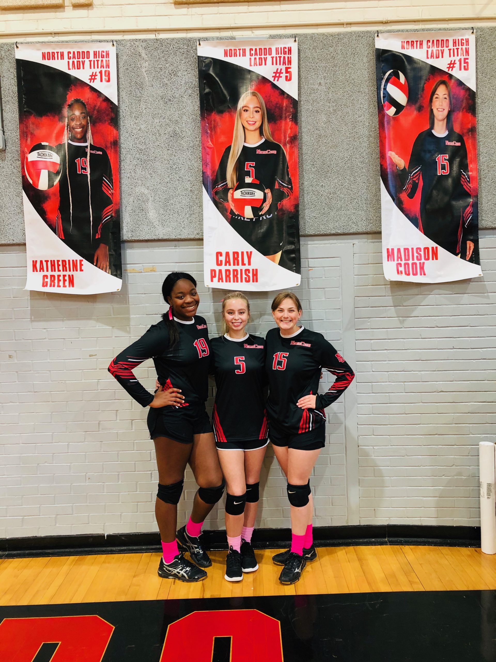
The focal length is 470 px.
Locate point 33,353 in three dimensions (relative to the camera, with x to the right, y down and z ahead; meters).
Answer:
(-1.52, 0.16, 3.35)

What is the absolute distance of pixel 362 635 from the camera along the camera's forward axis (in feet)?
7.95

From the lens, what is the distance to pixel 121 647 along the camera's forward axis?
240cm

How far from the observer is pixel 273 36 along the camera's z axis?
125 inches

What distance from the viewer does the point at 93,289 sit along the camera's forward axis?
3279 millimetres

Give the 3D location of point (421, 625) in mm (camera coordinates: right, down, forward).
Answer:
(917, 1553, 2494)

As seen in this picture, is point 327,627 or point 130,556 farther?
point 130,556

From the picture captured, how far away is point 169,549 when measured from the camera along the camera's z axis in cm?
302

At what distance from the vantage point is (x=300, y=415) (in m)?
2.92

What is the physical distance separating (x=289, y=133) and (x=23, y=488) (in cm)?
312

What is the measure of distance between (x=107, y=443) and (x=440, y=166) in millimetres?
3026

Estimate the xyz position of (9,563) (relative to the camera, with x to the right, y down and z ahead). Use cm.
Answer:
(-164, 160, 324)

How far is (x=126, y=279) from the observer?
10.9 feet

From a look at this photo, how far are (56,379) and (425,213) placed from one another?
9.30ft

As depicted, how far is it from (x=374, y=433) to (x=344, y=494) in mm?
484

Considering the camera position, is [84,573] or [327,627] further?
[84,573]

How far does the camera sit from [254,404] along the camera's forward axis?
9.83ft

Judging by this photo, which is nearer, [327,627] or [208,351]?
[327,627]

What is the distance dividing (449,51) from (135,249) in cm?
251

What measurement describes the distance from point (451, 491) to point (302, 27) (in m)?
3.38

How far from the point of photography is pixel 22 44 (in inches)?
125
